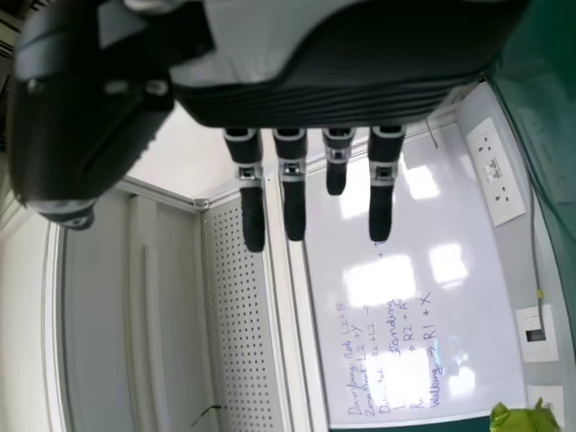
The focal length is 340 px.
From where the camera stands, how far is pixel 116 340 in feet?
1.877

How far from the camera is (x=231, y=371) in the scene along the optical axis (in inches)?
29.55

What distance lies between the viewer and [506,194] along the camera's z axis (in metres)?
0.544

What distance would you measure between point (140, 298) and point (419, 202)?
60.6 cm

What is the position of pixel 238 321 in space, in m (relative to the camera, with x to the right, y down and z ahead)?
(-0.165, 0.252, 0.778)

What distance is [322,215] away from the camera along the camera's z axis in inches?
30.15

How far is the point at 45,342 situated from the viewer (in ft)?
1.501

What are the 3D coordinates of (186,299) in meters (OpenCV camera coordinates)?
(-0.291, 0.201, 0.779)

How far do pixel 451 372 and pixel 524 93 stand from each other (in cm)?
52.2

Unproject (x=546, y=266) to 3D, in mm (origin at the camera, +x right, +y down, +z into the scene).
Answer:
(392, 83, 474)

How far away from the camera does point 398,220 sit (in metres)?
0.671

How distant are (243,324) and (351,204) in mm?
375

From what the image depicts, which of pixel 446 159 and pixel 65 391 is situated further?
pixel 446 159

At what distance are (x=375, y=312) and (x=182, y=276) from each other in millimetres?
462

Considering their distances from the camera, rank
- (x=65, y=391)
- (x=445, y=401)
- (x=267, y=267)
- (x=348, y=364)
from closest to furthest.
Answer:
(x=65, y=391) → (x=445, y=401) → (x=348, y=364) → (x=267, y=267)

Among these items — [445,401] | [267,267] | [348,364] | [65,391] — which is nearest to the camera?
[65,391]

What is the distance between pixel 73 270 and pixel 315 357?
0.507 meters

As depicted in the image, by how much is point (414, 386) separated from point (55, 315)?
0.659m

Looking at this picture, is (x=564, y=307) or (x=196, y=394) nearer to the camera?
(x=564, y=307)

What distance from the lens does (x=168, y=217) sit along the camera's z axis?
80.1cm

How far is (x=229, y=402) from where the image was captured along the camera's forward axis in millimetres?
729

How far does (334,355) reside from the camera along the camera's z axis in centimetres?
67.5

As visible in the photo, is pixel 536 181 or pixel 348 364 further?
pixel 348 364
